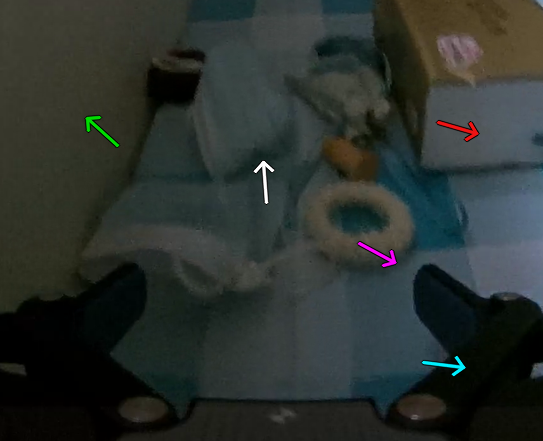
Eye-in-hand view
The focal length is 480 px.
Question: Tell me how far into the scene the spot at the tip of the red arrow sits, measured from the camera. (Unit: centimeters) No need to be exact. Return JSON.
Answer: {"value_cm": 20}

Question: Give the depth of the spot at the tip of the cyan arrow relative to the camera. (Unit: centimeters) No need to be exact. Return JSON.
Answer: {"value_cm": 7}

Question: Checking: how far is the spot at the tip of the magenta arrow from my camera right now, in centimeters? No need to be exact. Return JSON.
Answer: {"value_cm": 20}

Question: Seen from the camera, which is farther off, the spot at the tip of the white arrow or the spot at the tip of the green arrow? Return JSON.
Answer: {"value": "spot at the tip of the white arrow"}

